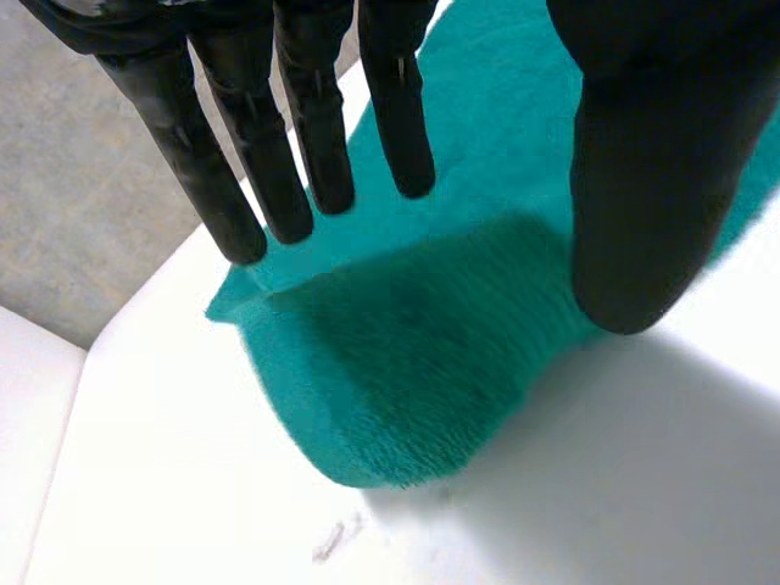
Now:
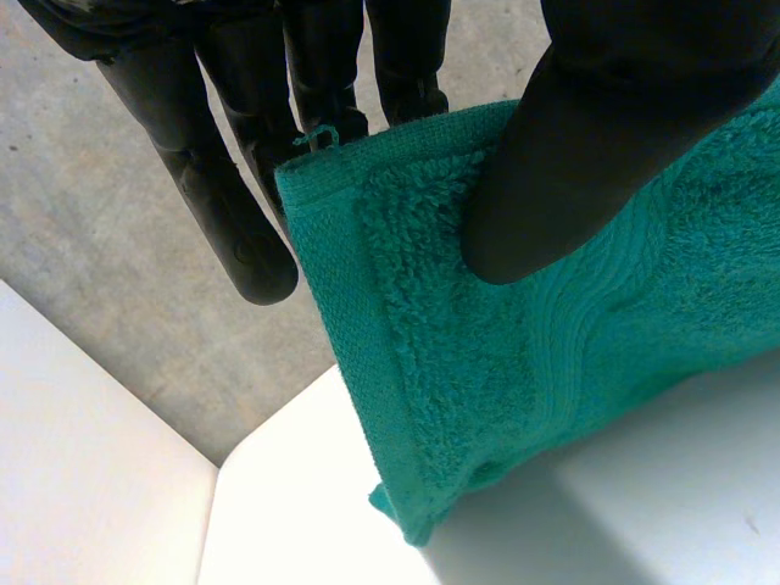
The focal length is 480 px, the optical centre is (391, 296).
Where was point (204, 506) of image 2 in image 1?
[68, 385]
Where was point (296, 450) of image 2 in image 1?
[155, 312]
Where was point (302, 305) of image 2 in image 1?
[148, 165]
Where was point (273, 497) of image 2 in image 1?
[131, 358]
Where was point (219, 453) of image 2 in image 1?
[87, 337]
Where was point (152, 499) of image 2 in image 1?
out of view
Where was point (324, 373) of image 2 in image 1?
[187, 239]
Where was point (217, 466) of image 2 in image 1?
[85, 349]
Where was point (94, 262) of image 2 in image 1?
out of view
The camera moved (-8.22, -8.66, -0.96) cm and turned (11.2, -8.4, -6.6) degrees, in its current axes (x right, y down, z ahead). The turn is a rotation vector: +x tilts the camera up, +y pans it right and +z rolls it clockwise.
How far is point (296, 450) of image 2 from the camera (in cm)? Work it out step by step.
Match in image 1: (155, 312)
Lens distortion: small
Corrected for the turn = (155, 312) rotated by (-11.2, 8.4, 6.6) degrees = (228, 381)
Shift in y = 381 − 450 = -69 px
Pixels from centre = 381 − 296 = 85 px
Depth = (focal length × move down − pixels from centre × move ahead) ÷ shift = (480 × (-8.66) − 85 × (-0.96)) ÷ (-69) = (-4156.8 − (-81.6)) ÷ (-69) = -4075.2 ÷ (-69) = 59.1 cm
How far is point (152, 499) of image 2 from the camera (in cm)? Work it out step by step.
Match in image 1: out of view, so can't triangulate
Depth ≈ 54.2 cm
